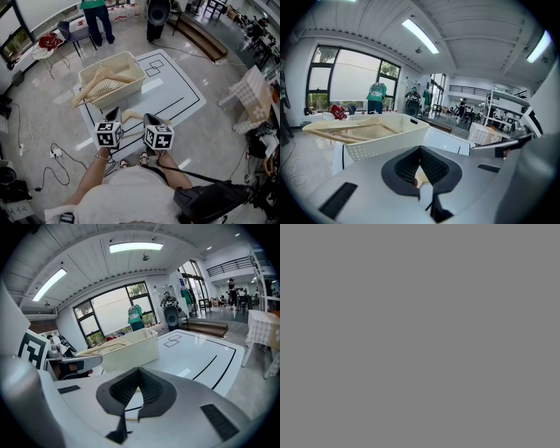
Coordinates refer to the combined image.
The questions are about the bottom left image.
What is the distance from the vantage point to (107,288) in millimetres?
2306

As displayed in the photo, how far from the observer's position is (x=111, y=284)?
2230 millimetres

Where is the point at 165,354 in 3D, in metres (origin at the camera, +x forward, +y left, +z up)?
(0.361, -0.153, -0.116)

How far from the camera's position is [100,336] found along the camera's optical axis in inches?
110.67

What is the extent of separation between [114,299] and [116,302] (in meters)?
0.165

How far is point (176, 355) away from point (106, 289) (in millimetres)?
3285

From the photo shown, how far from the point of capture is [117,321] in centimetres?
287.0

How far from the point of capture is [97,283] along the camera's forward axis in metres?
1.984

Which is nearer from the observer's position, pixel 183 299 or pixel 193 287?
pixel 183 299

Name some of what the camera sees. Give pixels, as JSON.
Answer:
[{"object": "thin bar", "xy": [131, 419]}]

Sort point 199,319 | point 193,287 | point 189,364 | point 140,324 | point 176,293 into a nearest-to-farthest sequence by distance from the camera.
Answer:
1. point 189,364
2. point 140,324
3. point 199,319
4. point 176,293
5. point 193,287

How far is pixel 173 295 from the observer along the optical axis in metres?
2.333

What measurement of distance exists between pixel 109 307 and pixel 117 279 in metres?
1.228

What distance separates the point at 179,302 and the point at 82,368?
10.869ft

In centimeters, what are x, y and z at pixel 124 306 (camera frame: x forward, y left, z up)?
(279.5, 65.9, 128.5)

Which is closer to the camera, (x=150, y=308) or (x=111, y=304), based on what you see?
(x=111, y=304)

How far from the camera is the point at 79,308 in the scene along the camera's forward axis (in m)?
2.358

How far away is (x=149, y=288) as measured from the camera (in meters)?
2.644
